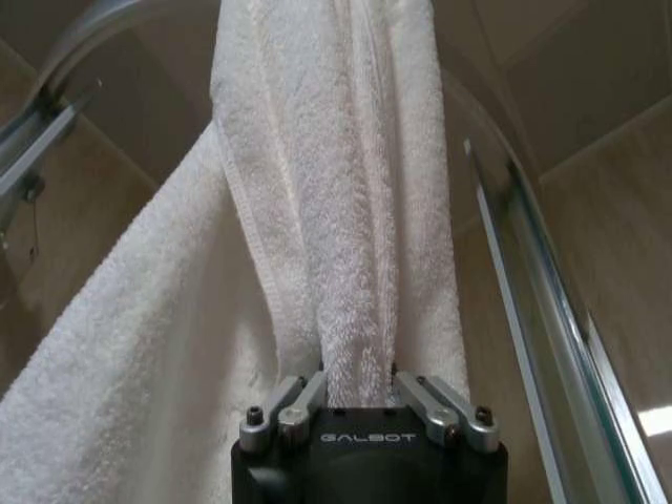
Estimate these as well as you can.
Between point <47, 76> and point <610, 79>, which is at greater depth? Point <610, 79>
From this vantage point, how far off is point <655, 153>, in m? 0.828 meters
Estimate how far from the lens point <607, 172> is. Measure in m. 0.870 meters
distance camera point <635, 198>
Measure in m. 0.809 meters
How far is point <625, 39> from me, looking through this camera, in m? 0.786 meters
